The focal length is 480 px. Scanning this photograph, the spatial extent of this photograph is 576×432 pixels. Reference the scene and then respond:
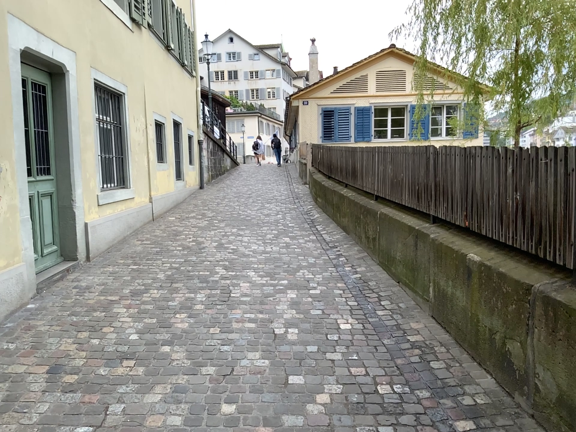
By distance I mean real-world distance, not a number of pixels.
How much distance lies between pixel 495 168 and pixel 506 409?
4.50 feet

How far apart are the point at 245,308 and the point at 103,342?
1.19 metres

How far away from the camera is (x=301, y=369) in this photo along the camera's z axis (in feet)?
9.86

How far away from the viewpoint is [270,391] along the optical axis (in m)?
2.73

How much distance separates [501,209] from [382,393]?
4.23ft

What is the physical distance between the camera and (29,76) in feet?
14.9

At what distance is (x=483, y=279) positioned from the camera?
2.91 meters

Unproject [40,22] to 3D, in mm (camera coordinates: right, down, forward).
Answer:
(-2437, -1945, 4809)

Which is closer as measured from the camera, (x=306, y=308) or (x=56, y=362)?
(x=56, y=362)

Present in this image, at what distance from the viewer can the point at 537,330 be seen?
7.76 feet

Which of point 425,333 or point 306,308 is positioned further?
point 306,308

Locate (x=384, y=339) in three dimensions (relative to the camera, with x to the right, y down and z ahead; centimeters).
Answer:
(73, 89, 344)

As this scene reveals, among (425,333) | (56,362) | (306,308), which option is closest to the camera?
(56,362)

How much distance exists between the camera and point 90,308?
3955 mm

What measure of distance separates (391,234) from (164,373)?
281 cm

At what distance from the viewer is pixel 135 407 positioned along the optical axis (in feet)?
8.34

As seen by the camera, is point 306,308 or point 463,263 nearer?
point 463,263

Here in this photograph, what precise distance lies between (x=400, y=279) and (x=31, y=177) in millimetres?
3601

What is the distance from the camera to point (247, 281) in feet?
15.9

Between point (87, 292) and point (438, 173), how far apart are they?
3.23 m

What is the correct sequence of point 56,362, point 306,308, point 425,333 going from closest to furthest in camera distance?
1. point 56,362
2. point 425,333
3. point 306,308

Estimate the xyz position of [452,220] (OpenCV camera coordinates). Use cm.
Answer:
(128, 3, 363)

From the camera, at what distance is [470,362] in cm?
305
